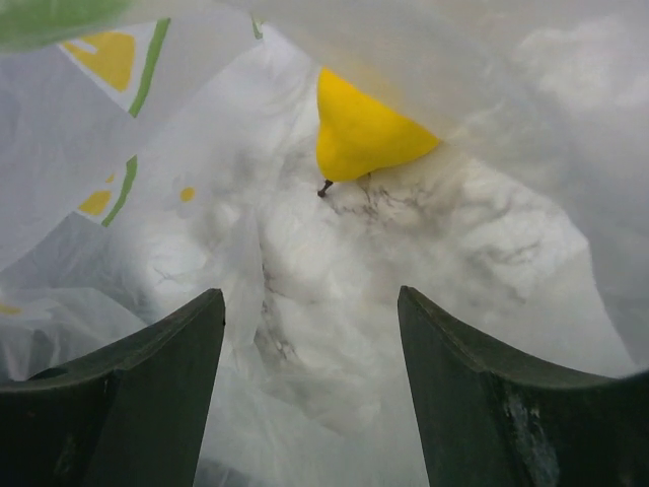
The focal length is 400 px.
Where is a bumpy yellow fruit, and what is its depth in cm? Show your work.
Location: (366, 137)
Edges: (336, 181), (382, 104)
Span in the image = √((382 − 336)² + (181 − 104)²) = 90 px
Physical span ≈ 5.4 cm
Distance from the camera = focal length × physical span ÷ span in the image = 400 × 5.4 ÷ 90 = 24.0 cm
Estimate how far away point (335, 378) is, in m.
0.243
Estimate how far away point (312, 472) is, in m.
0.236
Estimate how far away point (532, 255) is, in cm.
19.7
